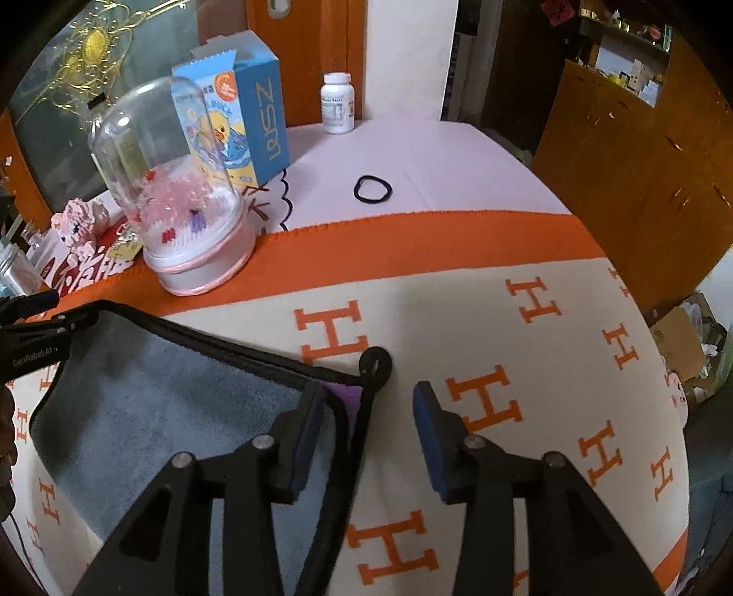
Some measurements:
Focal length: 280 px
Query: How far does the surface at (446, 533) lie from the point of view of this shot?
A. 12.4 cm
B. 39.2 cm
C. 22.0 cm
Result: A
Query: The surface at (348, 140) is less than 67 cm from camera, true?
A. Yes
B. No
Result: A
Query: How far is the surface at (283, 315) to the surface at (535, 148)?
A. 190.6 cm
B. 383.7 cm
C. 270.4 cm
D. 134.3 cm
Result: C
